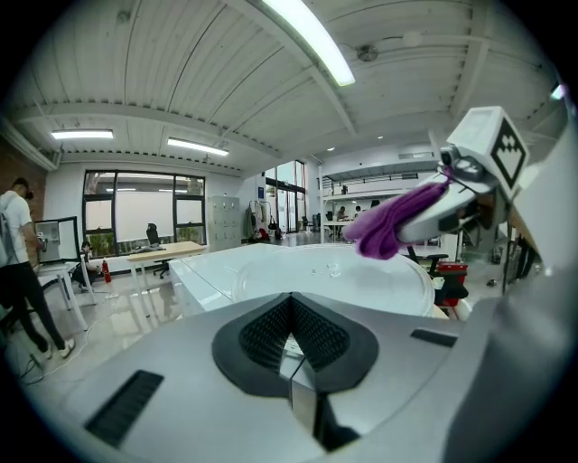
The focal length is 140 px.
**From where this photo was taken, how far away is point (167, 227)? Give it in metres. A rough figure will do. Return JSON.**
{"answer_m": 3.1}

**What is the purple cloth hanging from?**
Another robot gripper or arm

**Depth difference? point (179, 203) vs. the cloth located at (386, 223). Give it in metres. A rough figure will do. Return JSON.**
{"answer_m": 3.2}

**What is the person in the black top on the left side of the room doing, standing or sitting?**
Standing, but the top is white

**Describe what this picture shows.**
A wide fisheye view from a gripper shows a white table in a bright workshop-like room, with a purple cloth hanging from a robot arm on the right and a person standing on the left.

